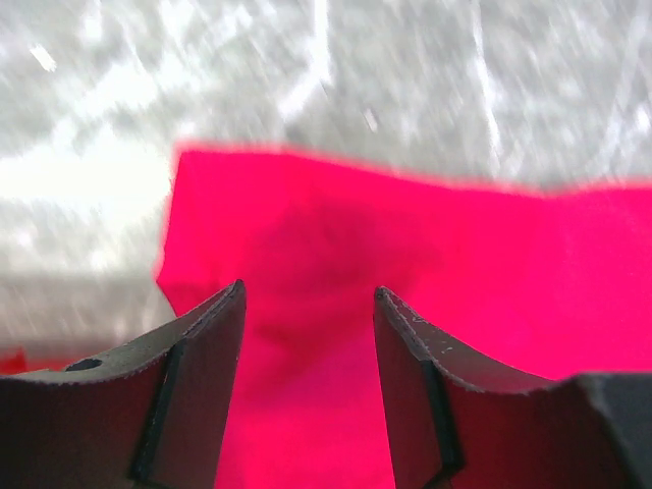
<question>What distance is the cloth @ (537, 279) from the camera at? Report lengths in cm.</question>
<answer>27.9</answer>
<question>Give the lateral move that would center the gripper on the cloth @ (537, 279). Report lengths in cm. Positive means right.</question>
<answer>+15.5</answer>
